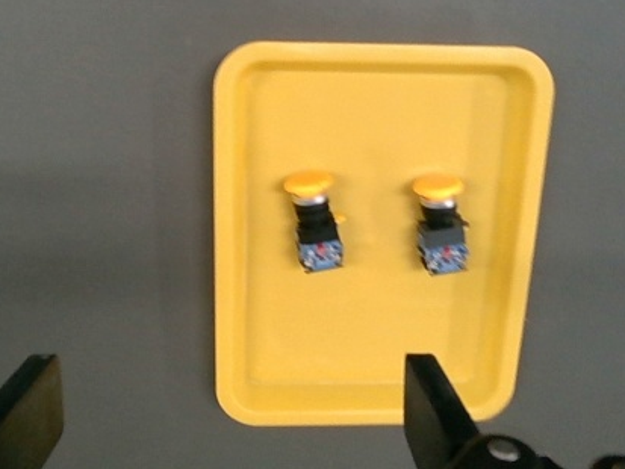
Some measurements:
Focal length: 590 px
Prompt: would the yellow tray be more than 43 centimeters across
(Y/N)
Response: N

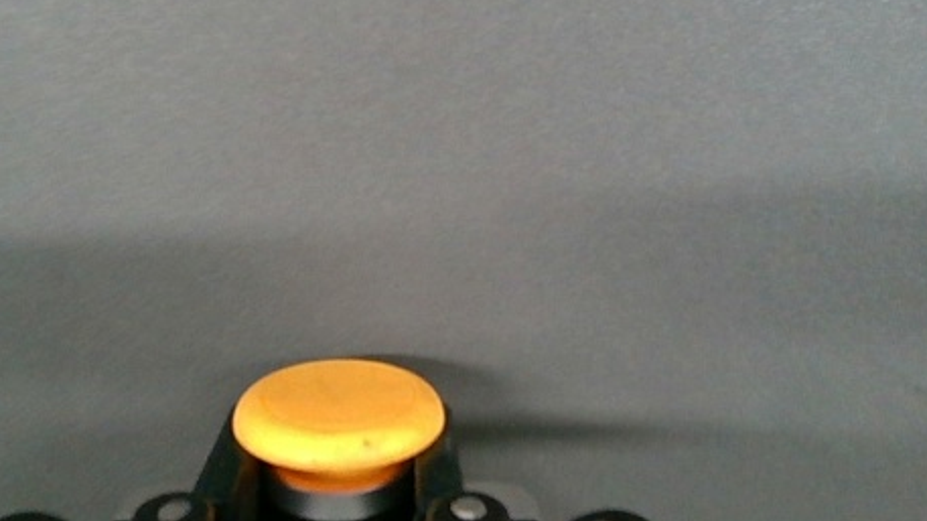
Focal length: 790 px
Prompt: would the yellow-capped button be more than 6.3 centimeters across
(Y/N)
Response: N

